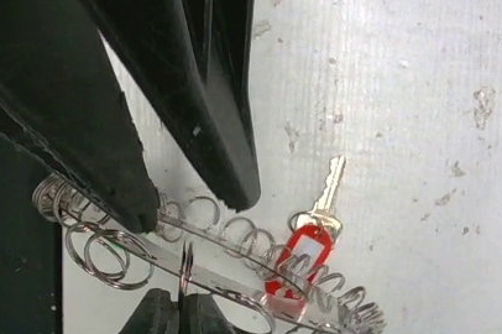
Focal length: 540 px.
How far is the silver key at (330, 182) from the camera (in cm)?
28.9
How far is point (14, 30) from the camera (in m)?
0.101
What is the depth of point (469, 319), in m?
0.293
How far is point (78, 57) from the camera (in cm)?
11.8
